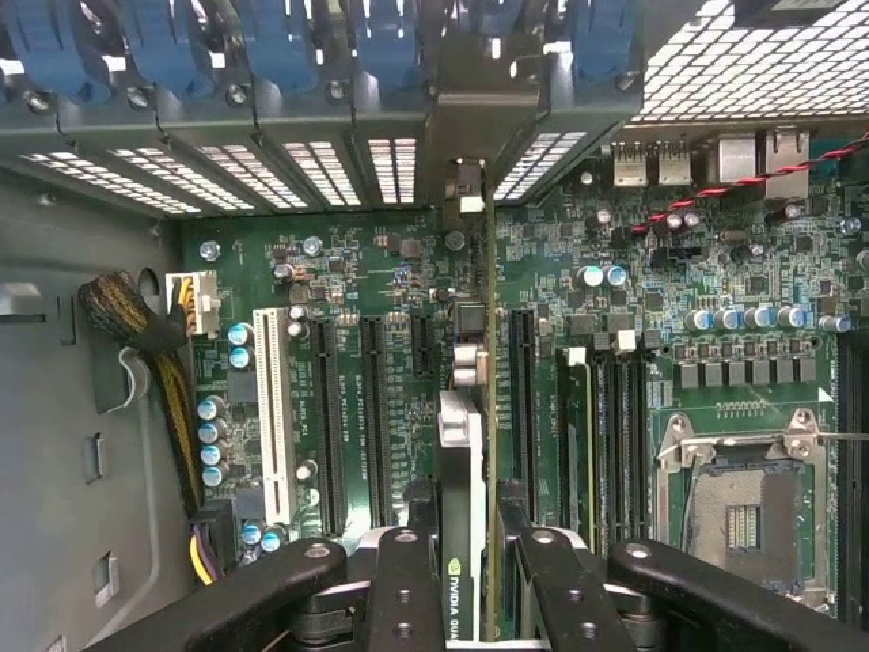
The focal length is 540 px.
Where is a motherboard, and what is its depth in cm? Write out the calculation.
Position in the image: (668, 356)
Endpoints: (194, 370), (841, 390)
Size in the image = sqrt((841 - 194)^2 + (390 - 370)^2) = 647 px
Physical size ≈ 27.8 cm
Distance = focal length * physical size / size in the image = 540 * 27.8 / 647 = 23.2 cm
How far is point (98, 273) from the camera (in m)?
0.169
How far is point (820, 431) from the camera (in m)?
0.232
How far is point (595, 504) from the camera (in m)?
0.227
